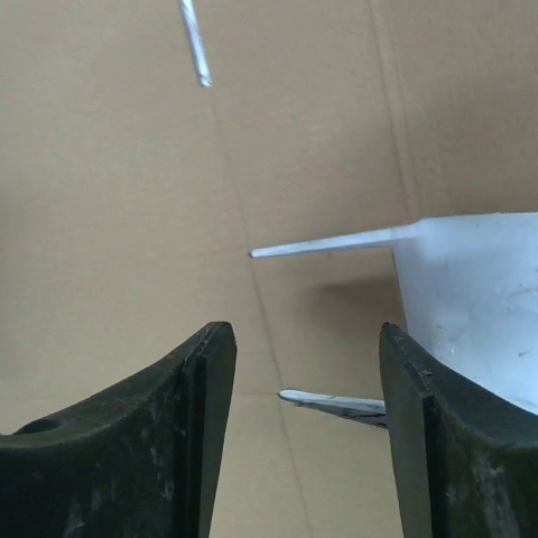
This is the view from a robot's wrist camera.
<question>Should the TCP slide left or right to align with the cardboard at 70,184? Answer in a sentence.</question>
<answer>With respect to the fingers, the cardboard at 70,184 is located on the left.</answer>
